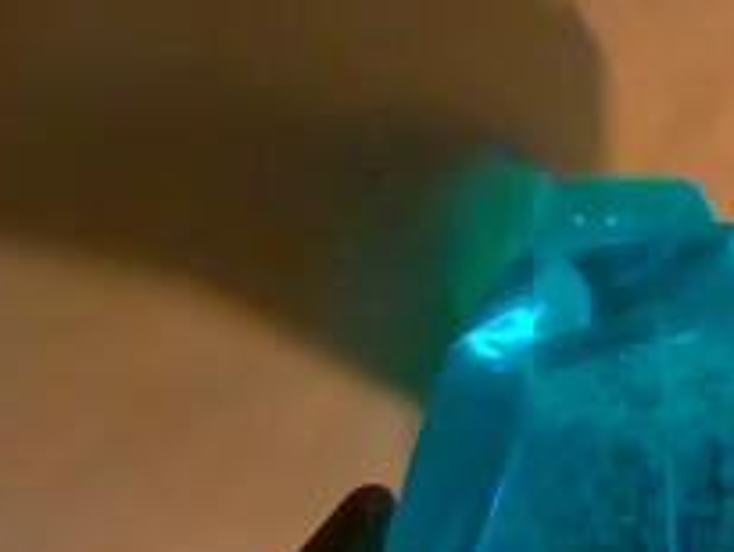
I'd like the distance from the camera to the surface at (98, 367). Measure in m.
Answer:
approximately 0.135 m
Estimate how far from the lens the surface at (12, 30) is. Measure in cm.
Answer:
approximately 11.3 cm
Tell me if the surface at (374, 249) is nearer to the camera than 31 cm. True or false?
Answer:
true
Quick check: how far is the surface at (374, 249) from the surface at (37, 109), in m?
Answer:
approximately 0.057 m
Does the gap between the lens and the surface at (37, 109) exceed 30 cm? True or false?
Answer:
false
